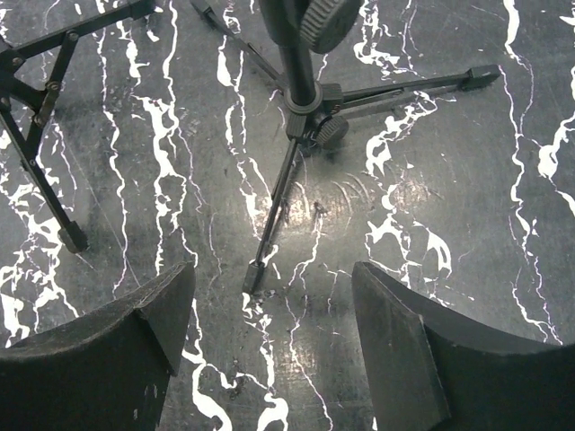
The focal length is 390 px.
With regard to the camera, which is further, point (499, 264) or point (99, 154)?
point (99, 154)

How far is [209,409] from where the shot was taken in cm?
26.0

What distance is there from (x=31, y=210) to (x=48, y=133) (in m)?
0.06

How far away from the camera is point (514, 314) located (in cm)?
24.5

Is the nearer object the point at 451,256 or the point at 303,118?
the point at 303,118

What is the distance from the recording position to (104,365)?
0.236 ft

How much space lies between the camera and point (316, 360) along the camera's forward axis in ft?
0.84

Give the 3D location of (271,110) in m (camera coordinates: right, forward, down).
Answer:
(-0.011, 0.275, -0.074)

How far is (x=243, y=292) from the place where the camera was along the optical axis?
254 mm

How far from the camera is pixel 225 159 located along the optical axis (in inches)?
10.85

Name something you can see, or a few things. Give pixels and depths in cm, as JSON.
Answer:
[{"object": "tripod stand", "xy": [300, 99], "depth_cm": 21.6}]

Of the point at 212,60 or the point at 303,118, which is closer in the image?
the point at 303,118

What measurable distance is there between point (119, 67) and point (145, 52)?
0.074ft

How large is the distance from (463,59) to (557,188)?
0.338 feet

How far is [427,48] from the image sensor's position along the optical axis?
0.876 ft

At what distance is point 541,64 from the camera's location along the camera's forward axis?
0.845ft

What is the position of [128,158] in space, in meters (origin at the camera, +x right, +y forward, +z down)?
(-0.117, 0.284, -0.042)

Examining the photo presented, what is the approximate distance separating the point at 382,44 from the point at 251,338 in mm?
221
